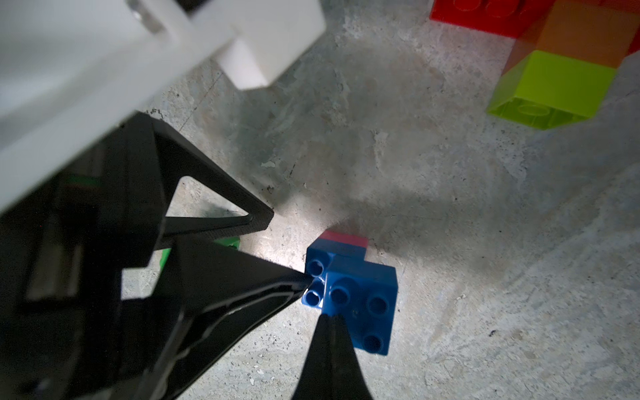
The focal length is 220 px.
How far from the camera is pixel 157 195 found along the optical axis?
0.065 meters

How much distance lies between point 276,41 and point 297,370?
20.3 centimetres

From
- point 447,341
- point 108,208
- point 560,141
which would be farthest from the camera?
point 447,341

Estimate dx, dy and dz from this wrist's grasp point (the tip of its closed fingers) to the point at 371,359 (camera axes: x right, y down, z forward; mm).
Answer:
(32, 58, 67)

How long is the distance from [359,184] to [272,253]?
8.3cm

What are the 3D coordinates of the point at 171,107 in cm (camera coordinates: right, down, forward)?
(-12.4, -6.8, 18.1)

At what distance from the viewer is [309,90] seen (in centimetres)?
15.5

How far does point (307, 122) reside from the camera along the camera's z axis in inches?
6.19

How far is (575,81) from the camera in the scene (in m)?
0.098

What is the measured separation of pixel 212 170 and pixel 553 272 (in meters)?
0.203

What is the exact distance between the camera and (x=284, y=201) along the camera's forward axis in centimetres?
16.6

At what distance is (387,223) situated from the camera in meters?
0.151

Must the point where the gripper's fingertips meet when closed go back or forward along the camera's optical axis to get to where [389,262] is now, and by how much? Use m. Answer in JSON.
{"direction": "forward", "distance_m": 0.058}

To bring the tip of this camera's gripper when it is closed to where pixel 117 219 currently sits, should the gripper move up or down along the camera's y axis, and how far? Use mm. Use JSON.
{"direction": "up", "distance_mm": 45}

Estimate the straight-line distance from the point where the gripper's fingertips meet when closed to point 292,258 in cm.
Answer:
7.9

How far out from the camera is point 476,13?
0.403 ft

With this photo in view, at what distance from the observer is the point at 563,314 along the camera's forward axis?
0.439 ft

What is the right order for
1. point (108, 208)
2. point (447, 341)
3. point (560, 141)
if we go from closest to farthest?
point (108, 208) → point (560, 141) → point (447, 341)

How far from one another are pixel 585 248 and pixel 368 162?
0.132 m

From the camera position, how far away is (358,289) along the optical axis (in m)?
0.101

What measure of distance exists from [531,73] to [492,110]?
0.089ft

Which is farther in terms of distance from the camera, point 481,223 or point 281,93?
point 281,93

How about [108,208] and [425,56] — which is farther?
[425,56]

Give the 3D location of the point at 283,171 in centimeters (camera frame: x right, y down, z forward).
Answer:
(-3.1, -1.8, 16.4)

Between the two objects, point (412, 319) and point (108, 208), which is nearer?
point (108, 208)

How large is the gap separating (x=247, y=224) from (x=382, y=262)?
0.306 ft

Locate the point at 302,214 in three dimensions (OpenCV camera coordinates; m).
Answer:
(-0.017, 0.011, 0.164)
